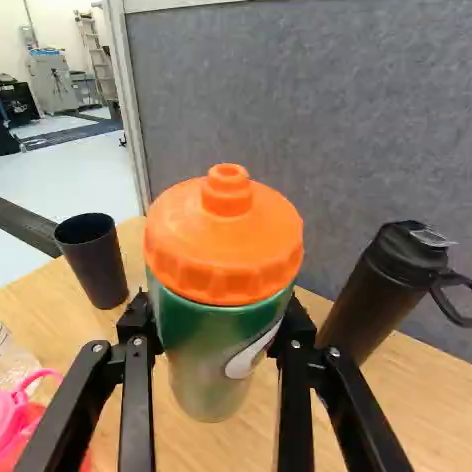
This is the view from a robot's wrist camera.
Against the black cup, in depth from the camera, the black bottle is closer.
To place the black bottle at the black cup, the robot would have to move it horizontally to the left in the image.
